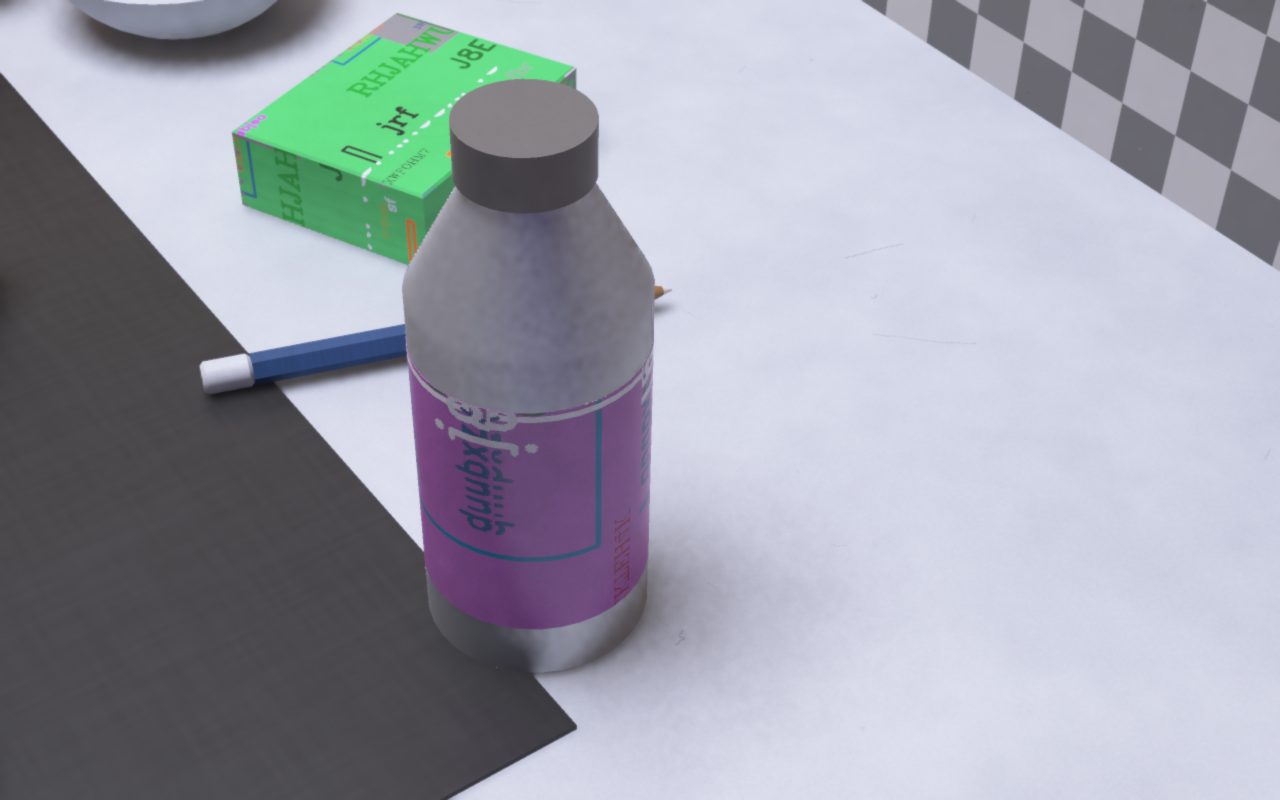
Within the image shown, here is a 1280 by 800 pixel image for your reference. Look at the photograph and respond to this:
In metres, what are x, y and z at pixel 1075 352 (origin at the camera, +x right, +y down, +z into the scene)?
(0.126, -0.014, 0.535)

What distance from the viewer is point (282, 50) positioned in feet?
2.167

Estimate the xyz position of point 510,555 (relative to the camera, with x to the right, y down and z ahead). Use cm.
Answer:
(-2.9, 3.5, 41.2)

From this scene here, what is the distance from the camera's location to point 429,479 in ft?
1.354

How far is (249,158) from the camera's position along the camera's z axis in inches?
22.45

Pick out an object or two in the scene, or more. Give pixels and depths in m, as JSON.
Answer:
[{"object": "bottle", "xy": [531, 388], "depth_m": 0.380}]

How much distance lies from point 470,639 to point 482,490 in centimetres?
5.1

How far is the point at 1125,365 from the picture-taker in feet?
1.742

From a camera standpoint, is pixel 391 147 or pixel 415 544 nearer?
pixel 415 544

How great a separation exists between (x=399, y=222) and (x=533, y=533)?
0.571 ft

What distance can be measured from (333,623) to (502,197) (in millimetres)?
134

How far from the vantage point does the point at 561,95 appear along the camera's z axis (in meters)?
0.376

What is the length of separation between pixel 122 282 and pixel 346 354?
83 mm

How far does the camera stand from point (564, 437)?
391 millimetres

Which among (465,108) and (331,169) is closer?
(465,108)

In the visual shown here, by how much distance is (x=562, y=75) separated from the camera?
23.42 inches

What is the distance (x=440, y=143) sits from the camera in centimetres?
56.3

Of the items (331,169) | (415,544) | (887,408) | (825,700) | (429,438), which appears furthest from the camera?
(331,169)
